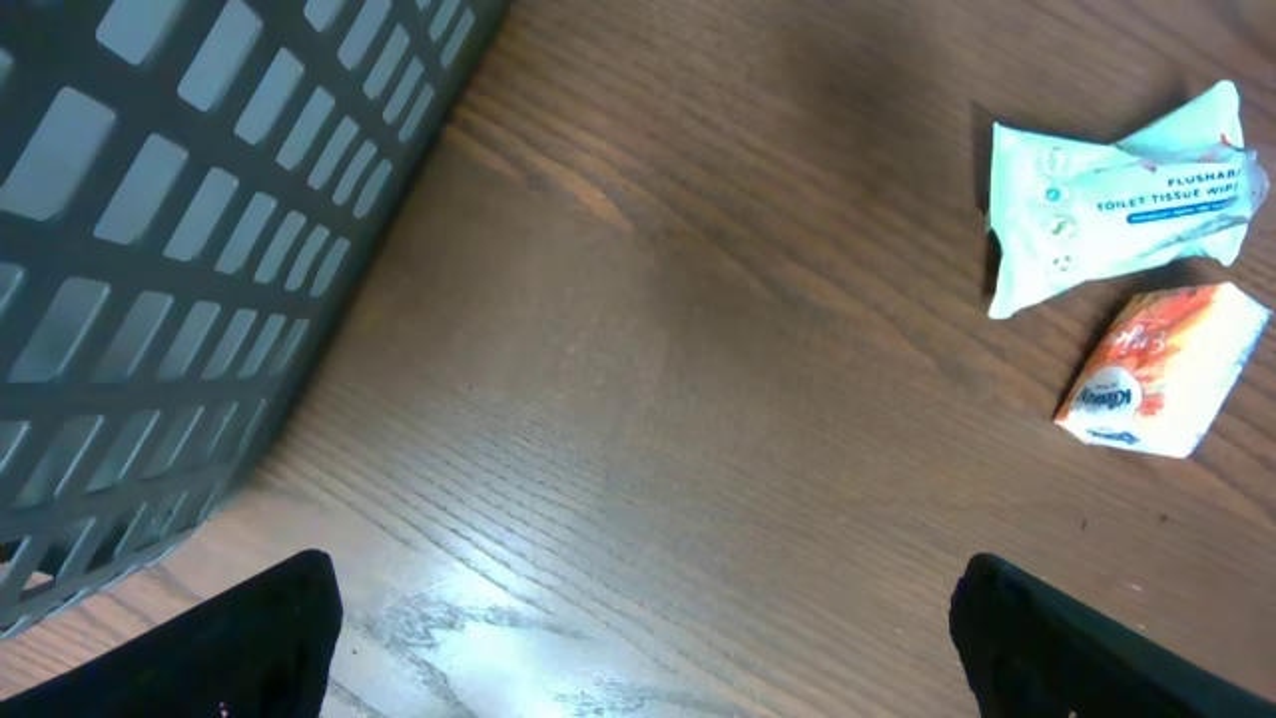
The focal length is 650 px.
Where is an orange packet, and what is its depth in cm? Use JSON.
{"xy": [1161, 369], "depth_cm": 26.7}
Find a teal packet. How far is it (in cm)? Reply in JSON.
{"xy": [1117, 190], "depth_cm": 27.5}
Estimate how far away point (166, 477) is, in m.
0.224
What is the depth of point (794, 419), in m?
0.309
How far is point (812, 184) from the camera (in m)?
0.315
